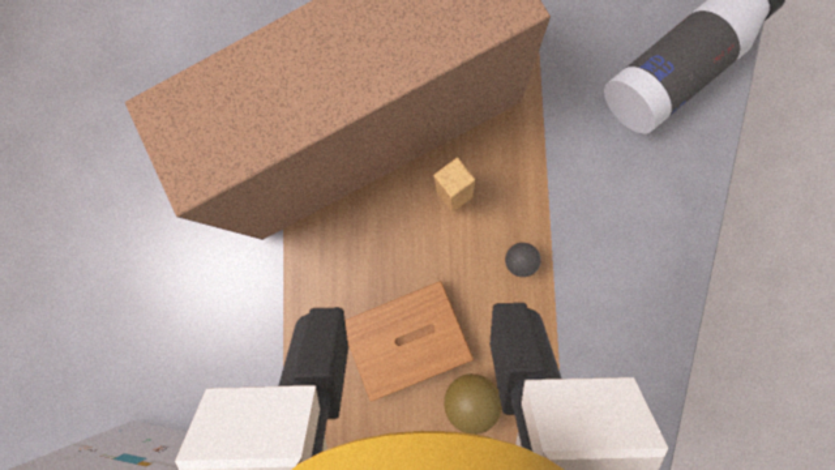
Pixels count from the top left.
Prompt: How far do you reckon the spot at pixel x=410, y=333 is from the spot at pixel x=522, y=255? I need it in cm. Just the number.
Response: 9.8

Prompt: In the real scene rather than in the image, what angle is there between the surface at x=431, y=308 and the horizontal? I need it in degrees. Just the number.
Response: 0

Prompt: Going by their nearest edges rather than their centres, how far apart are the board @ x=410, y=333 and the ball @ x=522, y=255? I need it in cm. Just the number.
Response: 4.8

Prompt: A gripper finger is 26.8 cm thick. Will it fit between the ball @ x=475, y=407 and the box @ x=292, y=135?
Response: no

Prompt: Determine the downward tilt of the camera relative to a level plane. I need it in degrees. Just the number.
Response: 82

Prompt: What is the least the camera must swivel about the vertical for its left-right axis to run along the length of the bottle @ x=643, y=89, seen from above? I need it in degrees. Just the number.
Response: 40

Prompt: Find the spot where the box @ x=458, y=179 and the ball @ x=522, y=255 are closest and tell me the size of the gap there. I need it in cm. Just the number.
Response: 4.7

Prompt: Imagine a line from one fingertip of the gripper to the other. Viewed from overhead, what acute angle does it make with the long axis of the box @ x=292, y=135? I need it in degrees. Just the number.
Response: 26

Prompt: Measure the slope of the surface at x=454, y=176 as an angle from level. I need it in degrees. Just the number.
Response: 0

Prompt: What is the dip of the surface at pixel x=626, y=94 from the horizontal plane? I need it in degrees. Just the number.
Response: 90

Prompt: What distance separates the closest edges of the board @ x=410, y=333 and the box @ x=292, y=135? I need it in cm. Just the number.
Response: 8.6

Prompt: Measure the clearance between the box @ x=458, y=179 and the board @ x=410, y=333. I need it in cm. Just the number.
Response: 5.3

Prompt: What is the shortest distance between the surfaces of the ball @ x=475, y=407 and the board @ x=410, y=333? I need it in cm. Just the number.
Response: 0.7

